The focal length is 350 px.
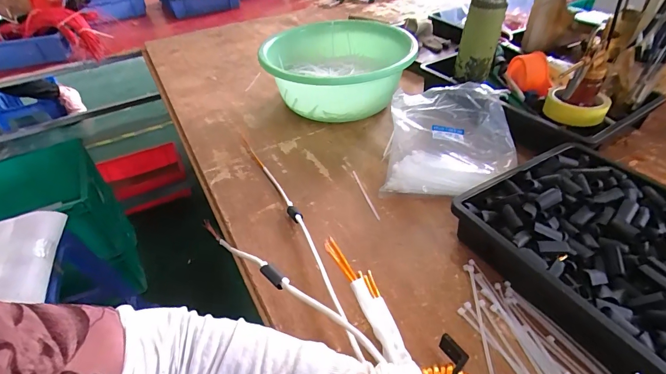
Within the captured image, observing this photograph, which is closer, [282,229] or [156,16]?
[282,229]

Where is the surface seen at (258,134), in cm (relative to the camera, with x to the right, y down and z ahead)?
(-14.8, -10.4, 69.8)

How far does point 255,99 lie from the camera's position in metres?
0.78

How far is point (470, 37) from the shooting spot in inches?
26.58

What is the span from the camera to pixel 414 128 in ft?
1.93

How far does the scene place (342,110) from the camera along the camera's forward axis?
66.5cm

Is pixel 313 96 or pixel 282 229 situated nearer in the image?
pixel 282 229

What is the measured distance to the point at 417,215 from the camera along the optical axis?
19.95 inches

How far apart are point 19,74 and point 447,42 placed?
119.0 cm

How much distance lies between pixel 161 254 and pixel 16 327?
4.790 feet

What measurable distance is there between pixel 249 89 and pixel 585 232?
2.279 feet

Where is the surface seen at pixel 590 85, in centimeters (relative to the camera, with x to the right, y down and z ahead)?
(42.9, -17.0, 58.6)

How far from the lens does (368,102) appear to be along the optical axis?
2.166ft

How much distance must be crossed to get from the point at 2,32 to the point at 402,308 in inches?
57.26

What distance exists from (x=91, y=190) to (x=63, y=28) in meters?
0.49

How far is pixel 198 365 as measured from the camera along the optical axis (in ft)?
0.87

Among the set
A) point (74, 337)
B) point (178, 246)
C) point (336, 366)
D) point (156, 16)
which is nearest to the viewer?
point (74, 337)

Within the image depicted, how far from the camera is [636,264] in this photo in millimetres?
382

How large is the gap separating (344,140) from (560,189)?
0.35m

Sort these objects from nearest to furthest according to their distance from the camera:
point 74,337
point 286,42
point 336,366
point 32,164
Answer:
point 74,337 → point 336,366 → point 286,42 → point 32,164

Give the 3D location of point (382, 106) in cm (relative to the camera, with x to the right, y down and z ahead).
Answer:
(9.8, -16.1, 70.4)

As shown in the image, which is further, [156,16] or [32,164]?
[156,16]

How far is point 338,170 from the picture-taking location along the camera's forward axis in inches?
23.62
